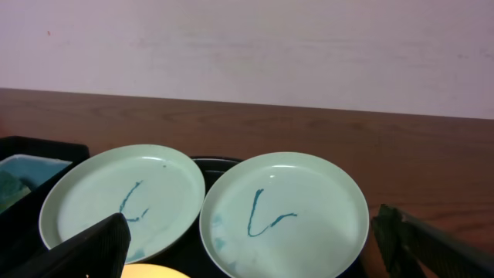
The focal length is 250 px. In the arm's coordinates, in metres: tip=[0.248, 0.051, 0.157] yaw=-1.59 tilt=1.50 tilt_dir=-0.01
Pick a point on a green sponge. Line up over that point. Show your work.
Green sponge: at (14, 190)
Going straight down, the gripper lands: below the image
Gap right in the image ~ -0.311 m
Gap up in the image ~ 0.184 m
Image right, in the arm's axes = (cos(yaw), sin(yaw)) = (cos(-1.59), sin(-1.59)) = (-0.019, -1.000)
Image up, in the arm's axes = (-sin(yaw), cos(yaw)) = (1.000, -0.019)
Move = gap right * image right + gap up * image up = -0.311 * (-0.019, -1.000) + 0.184 * (1.000, -0.019) = (0.190, 0.308) m
Goal = tip + move = (0.248, 0.051) + (0.190, 0.308) = (0.438, 0.359) m
Distance to move = sqrt(0.190**2 + 0.308**2) = 0.362 m
Lined up to begin with (within 0.02 m)? 0.362 >= 0.02, so no
